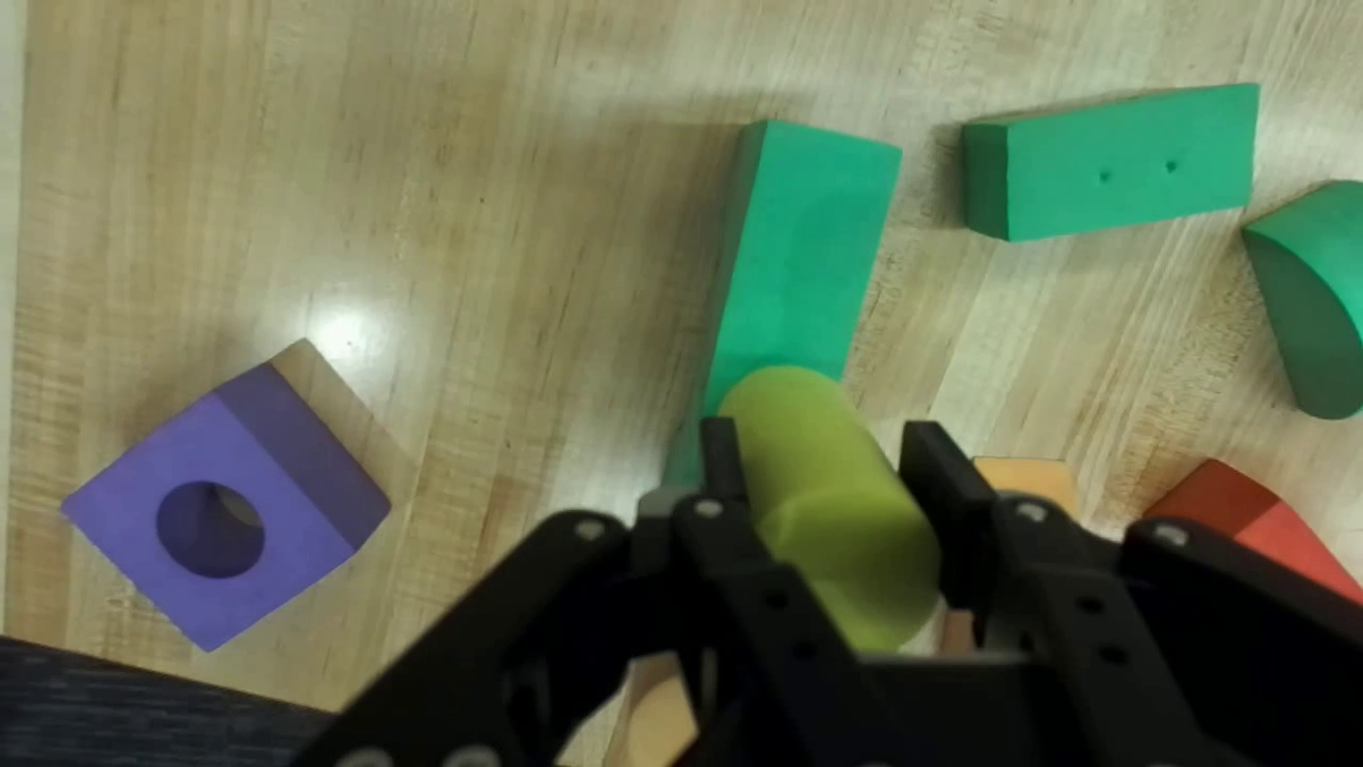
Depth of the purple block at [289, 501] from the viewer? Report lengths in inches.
approx. 10.7 in
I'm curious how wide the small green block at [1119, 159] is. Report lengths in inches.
approx. 1.5 in
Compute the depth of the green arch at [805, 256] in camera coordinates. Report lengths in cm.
approx. 21.0 cm
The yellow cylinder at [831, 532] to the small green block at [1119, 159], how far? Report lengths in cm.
approx. 17.3 cm
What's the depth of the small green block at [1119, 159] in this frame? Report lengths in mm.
approx. 240 mm
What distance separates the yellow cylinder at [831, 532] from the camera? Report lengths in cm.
approx. 14.4 cm
